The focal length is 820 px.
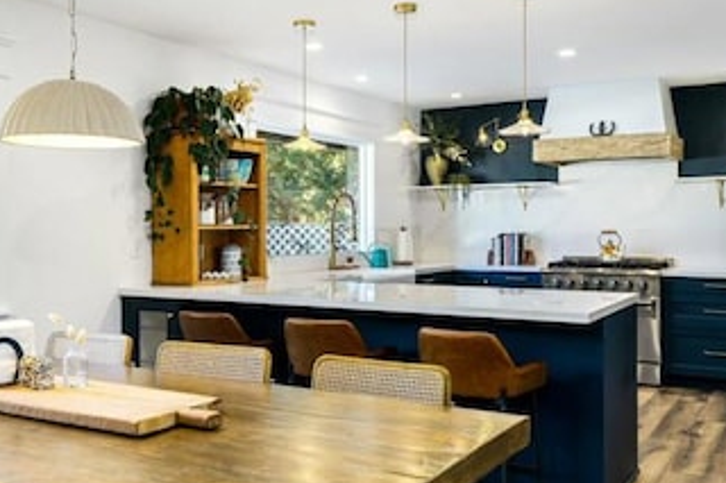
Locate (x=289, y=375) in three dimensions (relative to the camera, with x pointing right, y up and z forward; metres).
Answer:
(-0.40, -0.71, 4.37)

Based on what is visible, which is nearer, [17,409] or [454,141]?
[17,409]

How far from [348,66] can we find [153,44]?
1.58 m

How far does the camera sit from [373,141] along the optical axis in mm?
7323

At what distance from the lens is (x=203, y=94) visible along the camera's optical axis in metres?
4.77

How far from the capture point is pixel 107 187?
15.0 feet

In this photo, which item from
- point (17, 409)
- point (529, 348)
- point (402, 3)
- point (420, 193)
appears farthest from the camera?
point (420, 193)

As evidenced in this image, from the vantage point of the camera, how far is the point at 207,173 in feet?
16.0

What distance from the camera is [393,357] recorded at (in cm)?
386

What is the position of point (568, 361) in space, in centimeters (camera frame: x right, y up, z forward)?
(87, -51, 358)

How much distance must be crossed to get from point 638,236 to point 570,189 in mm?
720

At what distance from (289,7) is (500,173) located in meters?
3.86

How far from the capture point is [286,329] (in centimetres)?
377

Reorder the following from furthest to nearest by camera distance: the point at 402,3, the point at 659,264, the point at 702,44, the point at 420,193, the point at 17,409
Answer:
the point at 420,193 > the point at 659,264 > the point at 702,44 > the point at 402,3 > the point at 17,409

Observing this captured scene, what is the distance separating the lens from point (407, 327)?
3923mm

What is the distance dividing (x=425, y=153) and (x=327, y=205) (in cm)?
156

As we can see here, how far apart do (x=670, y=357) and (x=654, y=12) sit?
9.63ft

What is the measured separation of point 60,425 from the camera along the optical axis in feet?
6.80

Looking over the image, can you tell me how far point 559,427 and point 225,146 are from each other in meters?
2.53

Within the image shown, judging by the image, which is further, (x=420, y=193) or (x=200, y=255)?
(x=420, y=193)

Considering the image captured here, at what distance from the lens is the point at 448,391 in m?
2.41

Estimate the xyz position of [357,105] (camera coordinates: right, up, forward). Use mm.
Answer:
(-57, 1167, 7058)

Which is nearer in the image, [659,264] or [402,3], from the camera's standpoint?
[402,3]
